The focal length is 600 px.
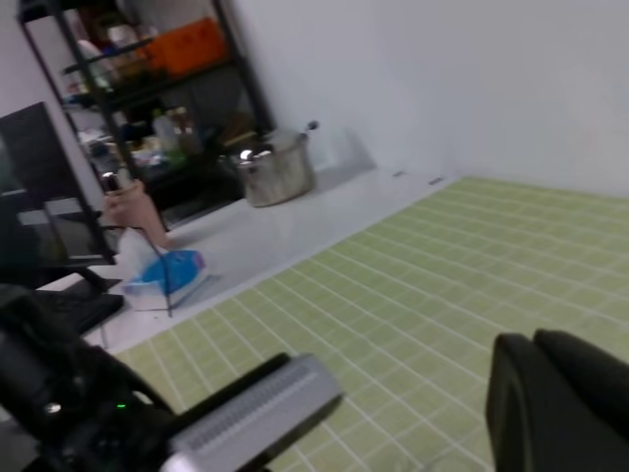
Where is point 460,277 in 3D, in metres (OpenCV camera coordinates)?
(0.217, 0.035, 0.832)

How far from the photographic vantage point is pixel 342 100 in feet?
4.881

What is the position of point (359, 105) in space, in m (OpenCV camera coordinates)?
(0.132, -0.351, 1.431)

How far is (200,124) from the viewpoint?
6.850 ft

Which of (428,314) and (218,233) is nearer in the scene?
(428,314)

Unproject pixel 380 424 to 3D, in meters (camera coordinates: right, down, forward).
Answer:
(0.078, 0.174, 0.607)

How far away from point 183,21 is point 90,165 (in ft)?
2.867

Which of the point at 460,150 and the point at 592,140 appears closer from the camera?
the point at 592,140

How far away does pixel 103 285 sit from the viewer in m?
1.302

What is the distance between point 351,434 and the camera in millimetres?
606

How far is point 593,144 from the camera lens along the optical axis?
0.898 metres

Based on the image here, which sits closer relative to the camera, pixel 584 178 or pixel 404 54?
pixel 584 178

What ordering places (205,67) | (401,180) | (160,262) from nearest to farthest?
1. (160,262)
2. (401,180)
3. (205,67)

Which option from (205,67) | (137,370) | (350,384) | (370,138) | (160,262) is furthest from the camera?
(205,67)

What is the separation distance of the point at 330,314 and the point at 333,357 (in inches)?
4.48

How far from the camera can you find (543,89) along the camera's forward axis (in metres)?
0.929

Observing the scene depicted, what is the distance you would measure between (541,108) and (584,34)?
0.484ft

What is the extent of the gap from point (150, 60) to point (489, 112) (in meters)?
1.277

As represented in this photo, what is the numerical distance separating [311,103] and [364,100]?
276 mm

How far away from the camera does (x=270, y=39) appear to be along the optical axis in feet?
5.513

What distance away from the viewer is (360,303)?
85.1cm

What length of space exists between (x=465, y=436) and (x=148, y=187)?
1.426 metres

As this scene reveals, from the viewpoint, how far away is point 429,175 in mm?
1298
